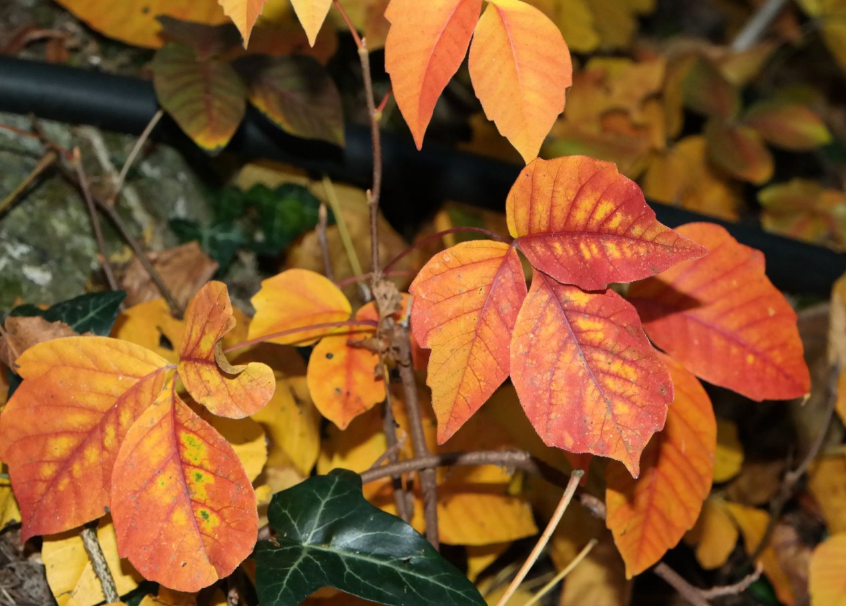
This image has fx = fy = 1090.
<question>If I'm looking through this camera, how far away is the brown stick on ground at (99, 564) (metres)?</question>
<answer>It's roughly 0.349 metres from the lens.</answer>
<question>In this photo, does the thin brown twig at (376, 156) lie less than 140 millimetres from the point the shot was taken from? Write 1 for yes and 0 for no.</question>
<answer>0</answer>
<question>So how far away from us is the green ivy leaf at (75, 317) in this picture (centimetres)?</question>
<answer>Maybe 37.9 centimetres.</answer>
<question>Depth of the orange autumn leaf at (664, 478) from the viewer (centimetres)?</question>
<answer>About 35.6 centimetres from the camera.</answer>
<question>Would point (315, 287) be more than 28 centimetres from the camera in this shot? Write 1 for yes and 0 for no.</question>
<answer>1</answer>
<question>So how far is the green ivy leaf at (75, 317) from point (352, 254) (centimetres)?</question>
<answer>14.9 centimetres or so.</answer>
